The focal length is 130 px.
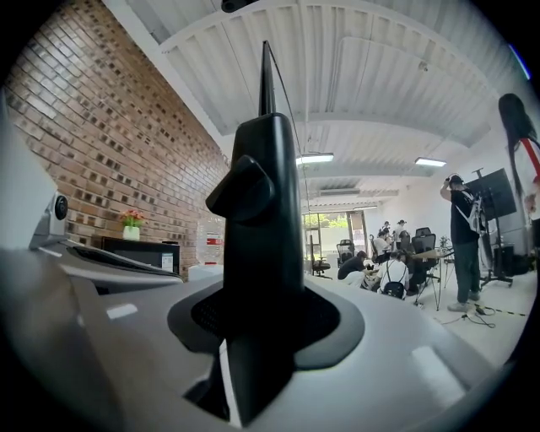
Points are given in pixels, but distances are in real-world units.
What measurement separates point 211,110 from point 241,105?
0.413 meters

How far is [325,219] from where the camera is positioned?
415.2cm

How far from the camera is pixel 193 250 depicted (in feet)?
3.509

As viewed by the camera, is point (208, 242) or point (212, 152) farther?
point (212, 152)

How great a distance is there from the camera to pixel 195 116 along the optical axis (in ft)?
3.442

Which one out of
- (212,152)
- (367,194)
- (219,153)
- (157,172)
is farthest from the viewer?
(367,194)

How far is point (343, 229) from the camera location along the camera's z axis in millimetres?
3982

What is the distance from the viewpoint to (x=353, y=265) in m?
1.986

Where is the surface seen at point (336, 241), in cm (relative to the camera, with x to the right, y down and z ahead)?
(227.7, 97.4, 396.3)

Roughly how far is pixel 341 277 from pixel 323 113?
9.130 ft

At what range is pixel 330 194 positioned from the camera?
3.594m

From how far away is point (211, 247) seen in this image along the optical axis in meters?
0.940

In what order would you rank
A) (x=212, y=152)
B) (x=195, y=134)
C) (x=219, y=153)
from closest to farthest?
(x=195, y=134), (x=212, y=152), (x=219, y=153)

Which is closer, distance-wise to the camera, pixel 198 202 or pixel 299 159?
pixel 198 202

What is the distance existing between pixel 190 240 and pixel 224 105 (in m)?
1.654

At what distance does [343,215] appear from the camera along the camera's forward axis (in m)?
4.071

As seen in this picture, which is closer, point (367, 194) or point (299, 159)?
point (299, 159)

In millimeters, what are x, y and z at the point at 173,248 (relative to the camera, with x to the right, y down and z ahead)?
(-447, 167, 504)

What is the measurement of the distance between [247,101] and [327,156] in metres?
1.368

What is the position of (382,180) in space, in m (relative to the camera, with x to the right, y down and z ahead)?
(3.385, -0.953, 2.993)

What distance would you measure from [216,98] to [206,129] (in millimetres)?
435

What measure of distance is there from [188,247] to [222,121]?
170.8 cm

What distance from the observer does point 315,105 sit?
1307 mm
